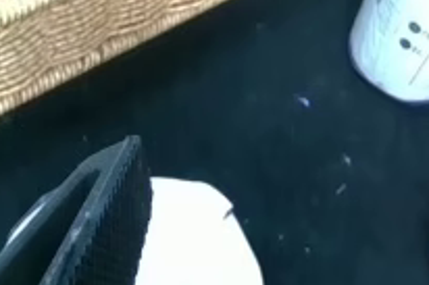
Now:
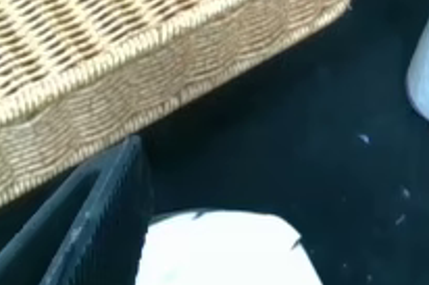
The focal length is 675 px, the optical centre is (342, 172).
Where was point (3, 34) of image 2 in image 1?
out of view
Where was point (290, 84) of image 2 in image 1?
[225, 41]
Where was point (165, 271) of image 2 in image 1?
hidden
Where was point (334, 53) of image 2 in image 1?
[273, 9]
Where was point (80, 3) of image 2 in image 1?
out of view
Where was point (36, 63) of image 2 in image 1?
out of view
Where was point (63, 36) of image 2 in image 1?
out of view
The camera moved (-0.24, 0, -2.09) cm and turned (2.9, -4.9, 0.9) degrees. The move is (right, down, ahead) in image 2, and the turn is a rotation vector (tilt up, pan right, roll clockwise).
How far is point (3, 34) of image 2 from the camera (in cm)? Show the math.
Same point in image 1: out of view, so can't triangulate
Depth by eye ≈ 34.4 cm
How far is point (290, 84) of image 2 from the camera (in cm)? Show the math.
Same point in image 1: (225, 41)
Lens distortion: small
Corrected for the turn = (225, 41) rotated by (-2.9, 4.9, -0.9) degrees = (283, 79)
Parallax in x = 283 − 290 = -7 px, too small to triangulate
Depth by eye ≈ 37.1 cm
